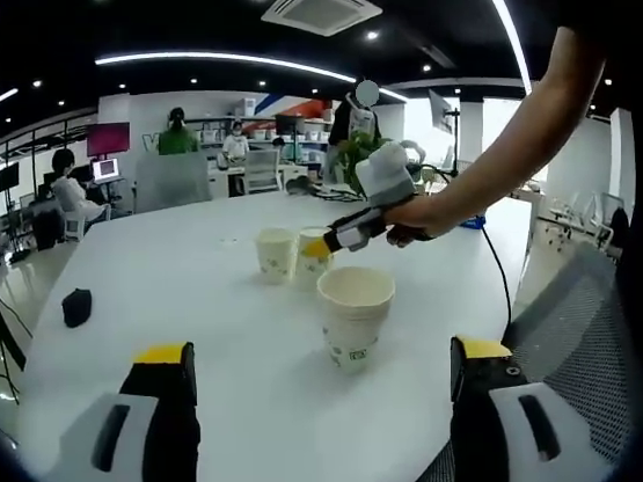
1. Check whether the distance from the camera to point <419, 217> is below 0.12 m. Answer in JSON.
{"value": false}
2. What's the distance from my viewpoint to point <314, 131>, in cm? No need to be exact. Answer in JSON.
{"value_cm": 570}
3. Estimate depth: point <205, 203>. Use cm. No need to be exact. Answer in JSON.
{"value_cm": 106}
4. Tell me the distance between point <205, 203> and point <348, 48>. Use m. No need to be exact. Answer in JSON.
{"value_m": 4.11}
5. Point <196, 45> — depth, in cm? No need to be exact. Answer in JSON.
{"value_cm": 254}
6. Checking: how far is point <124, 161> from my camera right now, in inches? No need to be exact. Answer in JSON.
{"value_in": 137}
